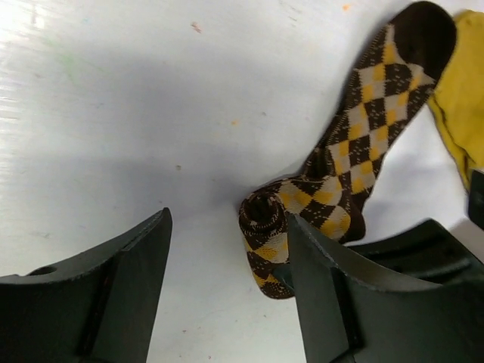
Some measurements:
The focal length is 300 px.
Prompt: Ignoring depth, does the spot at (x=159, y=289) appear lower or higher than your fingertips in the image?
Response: Lower.

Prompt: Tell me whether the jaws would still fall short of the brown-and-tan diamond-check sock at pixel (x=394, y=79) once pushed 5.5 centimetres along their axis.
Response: Yes.

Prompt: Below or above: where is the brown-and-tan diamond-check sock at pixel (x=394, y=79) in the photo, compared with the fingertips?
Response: Above.

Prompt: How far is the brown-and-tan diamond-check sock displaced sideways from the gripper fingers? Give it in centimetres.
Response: 11.7 centimetres right.

